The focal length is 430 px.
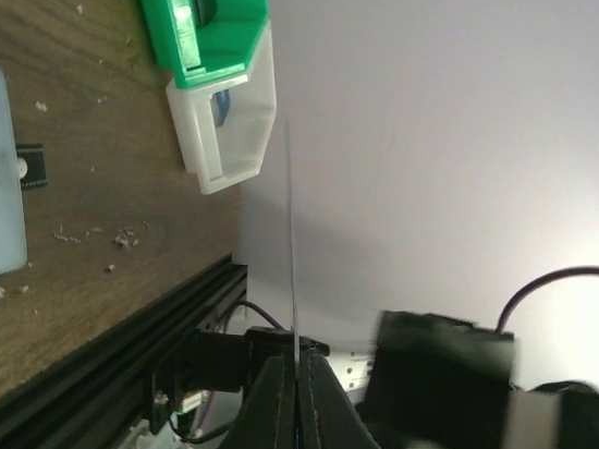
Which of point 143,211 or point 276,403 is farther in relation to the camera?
point 143,211

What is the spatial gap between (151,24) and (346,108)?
0.443 metres

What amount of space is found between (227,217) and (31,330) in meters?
0.413

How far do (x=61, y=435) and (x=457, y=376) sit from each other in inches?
9.79

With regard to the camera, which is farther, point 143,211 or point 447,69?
point 447,69

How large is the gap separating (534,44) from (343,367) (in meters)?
0.609

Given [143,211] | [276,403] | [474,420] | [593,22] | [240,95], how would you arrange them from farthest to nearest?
[593,22] → [240,95] → [143,211] → [474,420] → [276,403]

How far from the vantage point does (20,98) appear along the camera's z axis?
0.741 feet

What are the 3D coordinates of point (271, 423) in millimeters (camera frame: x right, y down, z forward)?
(-4, 29, 63)

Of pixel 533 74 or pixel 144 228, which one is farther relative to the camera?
pixel 533 74

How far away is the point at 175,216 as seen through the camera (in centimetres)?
45.0

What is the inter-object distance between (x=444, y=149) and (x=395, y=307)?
29.1 centimetres

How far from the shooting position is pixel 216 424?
61.7 cm

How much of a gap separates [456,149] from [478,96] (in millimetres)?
95

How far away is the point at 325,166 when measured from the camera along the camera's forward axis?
755 mm

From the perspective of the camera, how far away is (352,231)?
763 millimetres

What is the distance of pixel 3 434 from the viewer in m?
0.229

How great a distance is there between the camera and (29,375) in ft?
0.798

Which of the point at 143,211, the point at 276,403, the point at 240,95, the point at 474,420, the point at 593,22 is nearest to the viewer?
the point at 276,403

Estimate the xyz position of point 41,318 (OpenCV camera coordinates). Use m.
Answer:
(-0.154, 0.056, 0.251)

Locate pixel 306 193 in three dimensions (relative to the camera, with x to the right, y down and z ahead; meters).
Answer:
(0.012, -0.055, 0.763)

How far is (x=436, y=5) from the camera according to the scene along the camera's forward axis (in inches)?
28.07

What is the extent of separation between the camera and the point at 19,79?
0.224 m
